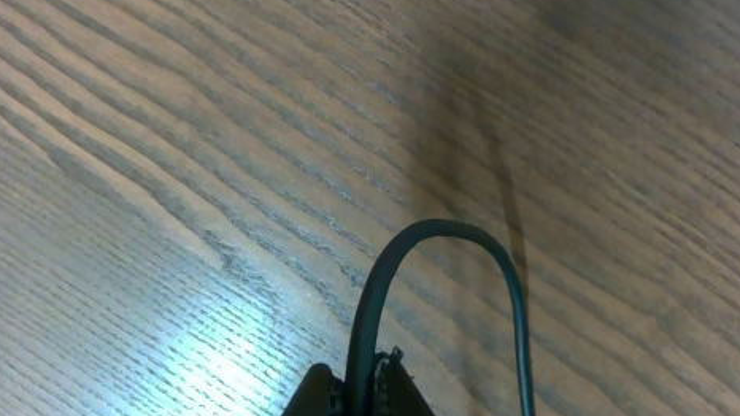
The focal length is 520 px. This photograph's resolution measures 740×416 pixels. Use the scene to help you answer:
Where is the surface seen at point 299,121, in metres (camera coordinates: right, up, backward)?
(-0.027, 0.032, -0.193)

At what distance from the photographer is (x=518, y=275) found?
0.195 m

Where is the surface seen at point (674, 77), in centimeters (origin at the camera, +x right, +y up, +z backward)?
(11.1, 4.8, -19.1)

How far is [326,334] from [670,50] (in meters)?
0.165

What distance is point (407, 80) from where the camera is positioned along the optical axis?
0.630 ft

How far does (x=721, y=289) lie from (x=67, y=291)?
0.250 meters

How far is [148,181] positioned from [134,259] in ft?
0.101

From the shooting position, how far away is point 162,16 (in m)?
0.191

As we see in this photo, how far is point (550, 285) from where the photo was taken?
0.641ft

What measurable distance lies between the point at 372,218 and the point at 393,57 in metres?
0.060

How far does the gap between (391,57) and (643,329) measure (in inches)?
5.48

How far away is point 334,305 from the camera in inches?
7.73

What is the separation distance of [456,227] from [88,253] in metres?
0.142

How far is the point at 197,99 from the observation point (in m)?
0.193

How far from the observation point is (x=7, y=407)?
200 millimetres

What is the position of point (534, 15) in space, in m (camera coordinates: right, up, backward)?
(0.060, 0.071, -0.190)

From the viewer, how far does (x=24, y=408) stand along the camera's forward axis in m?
0.200

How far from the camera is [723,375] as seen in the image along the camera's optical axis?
0.644 feet
